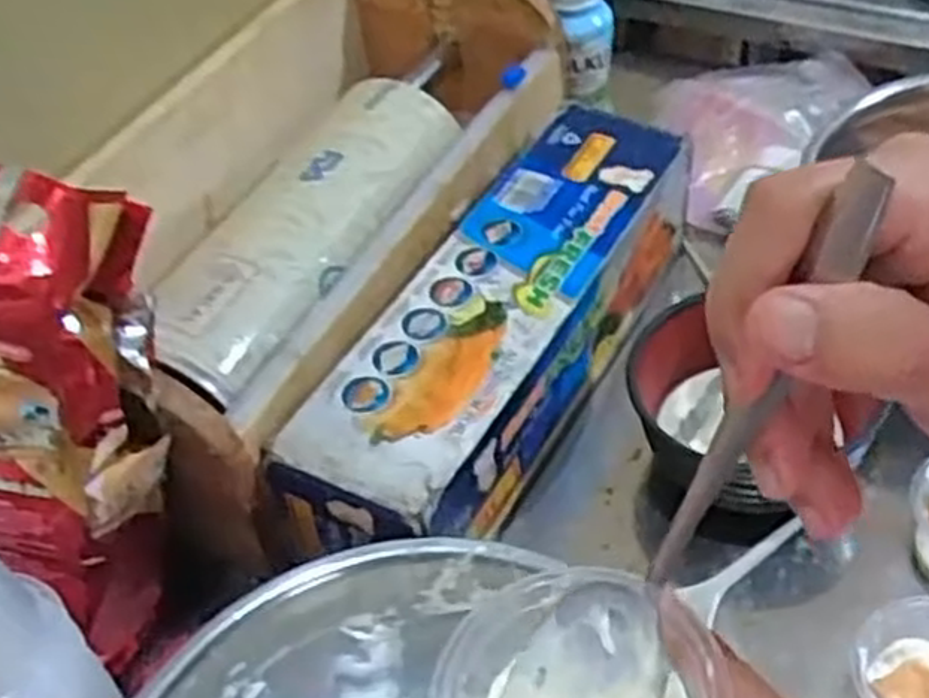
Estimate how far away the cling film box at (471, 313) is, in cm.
63.2
